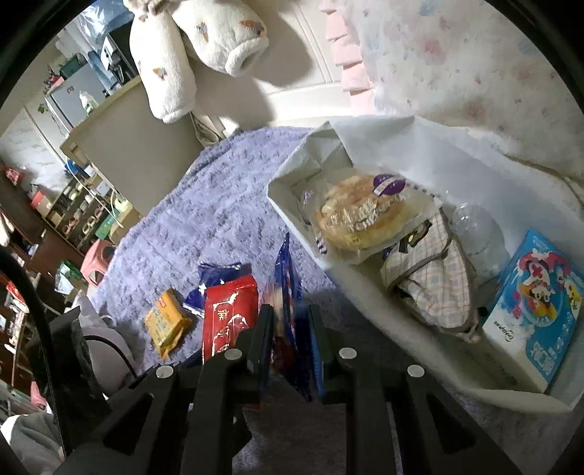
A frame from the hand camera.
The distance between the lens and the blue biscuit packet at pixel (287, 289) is 13 cm.
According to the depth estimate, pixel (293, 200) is 24 cm from the camera.
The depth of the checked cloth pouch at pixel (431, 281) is 12 cm.
